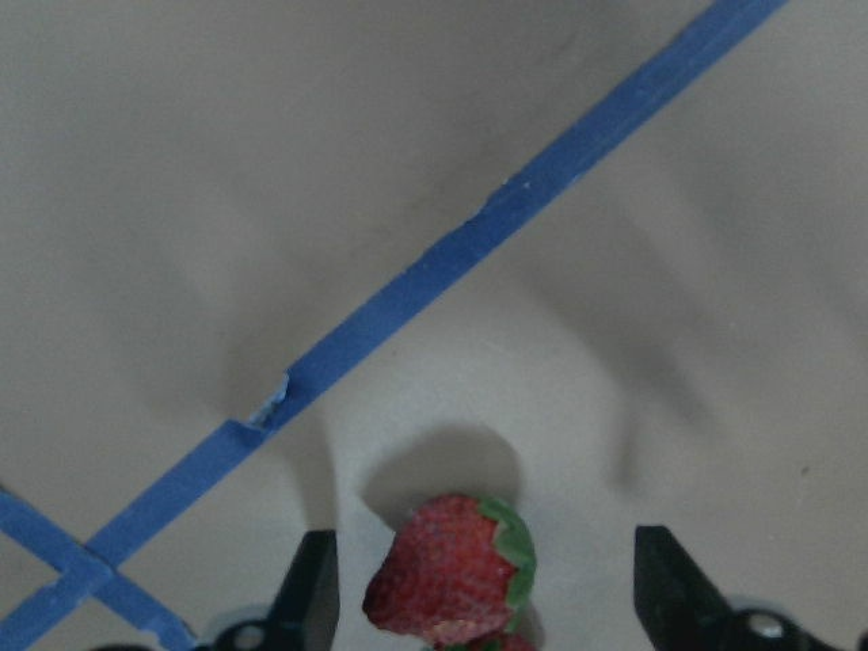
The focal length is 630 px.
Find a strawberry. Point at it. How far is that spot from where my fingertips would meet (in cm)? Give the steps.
Where the fingertips would meet: pixel (483, 554), depth ~ 16.0 cm
Strawberry: pixel (453, 582), depth ~ 13.4 cm
Forward = object depth - fingertip depth = 13.4 - 16.0 = -2.6 cm
Right of the fingertips ~ -0.8 cm
Down from the fingertips ~ -0.4 cm
Distance = sqrt(forward**2 + right**2 + down**2) = sqrt((-2.6)**2 + (-0.8)**2 + (-0.4)**2) = 2.7 cm
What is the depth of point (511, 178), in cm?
13.4
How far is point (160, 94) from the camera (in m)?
0.121
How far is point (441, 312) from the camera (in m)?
0.141
